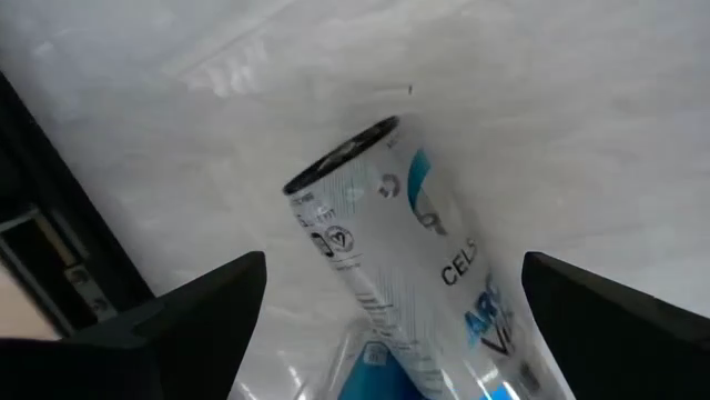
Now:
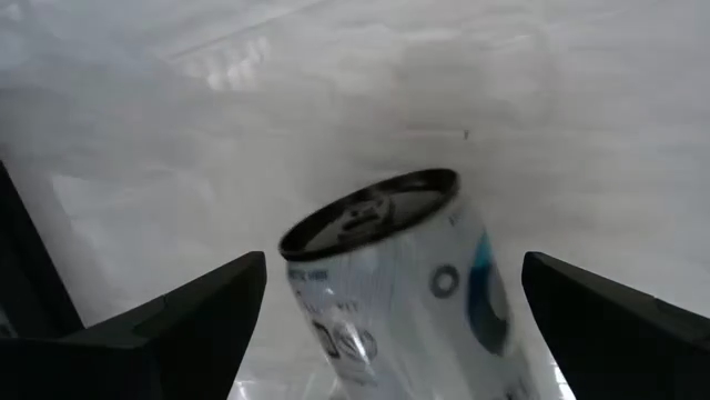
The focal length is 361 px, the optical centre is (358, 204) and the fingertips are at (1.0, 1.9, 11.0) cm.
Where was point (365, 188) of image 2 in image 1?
[343, 144]
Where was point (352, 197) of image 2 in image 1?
[333, 151]
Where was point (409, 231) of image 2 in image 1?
[358, 157]
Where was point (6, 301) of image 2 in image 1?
[97, 279]
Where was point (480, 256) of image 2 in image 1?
[416, 165]
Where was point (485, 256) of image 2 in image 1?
[421, 164]
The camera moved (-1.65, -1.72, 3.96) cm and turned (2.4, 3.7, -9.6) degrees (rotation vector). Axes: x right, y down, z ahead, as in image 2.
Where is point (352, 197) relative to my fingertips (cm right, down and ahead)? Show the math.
Same point in image 1: (333, 151)
Lens distortion: small
Without the rotation = (333, 151) rotated by (-2.4, -3.7, 9.6) degrees = (318, 161)
Parallax in y = 161 - 197 = -36 px
Pixels from centre = 161 - 204 = -43 px
Depth = (focal length · move down - pixels from centre · move ahead) / parallax = (361 · (-1.72) - (-43) · 3.96) / (-36) = (-620.92 - (-170.28)) / (-36) = -450.64 / (-36) = 12.5 cm
Right of the camera = (x - centre x) · depth / focal length = (352 - 358) · 12.5 / 361 = -0.2 cm
Down from the camera = (y - centre y) · depth / focal length = (197 - 204) · 12.5 / 361 = -0.2 cm
From the fingertips = (right, down, depth) - fingertips = (-0.2, -0.2, 12.5) - (1.0, 1.9, 11.0) = (-1.2, -2.1, 1.5) cm
Between the fingers? no
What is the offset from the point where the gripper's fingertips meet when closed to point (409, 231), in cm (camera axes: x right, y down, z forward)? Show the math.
Same point in image 1: (358, 157)
Lens distortion: small
Without the rotation = (358, 157) rotated by (-2.4, -3.7, 9.6) degrees = (341, 171)
Parallax in x = 341 - 409 = -68 px
Pixels from centre = 341 - 358 = -17 px
Depth = (focal length · move right - pixels from centre · move ahead) / parallax = (361 · (-1.65) - (-17) · 3.96) / (-68) = (-595.65 - (-67.32)) / (-68) = -528.33 / (-68) = 7.8 cm
Right of the camera = (x - centre x) · depth / focal length = (409 - 358) · 7.8 / 361 = 1.1 cm
Down from the camera = (y - centre y) · depth / focal length = (231 - 204) · 7.8 / 361 = 0.6 cm
From the fingertips = (right, down, depth) - fingertips = (1.1, 0.6, 7.8) - (1.0, 1.9, 11.0) = (0.1, -1.3, -3.2) cm
Between the fingers? no
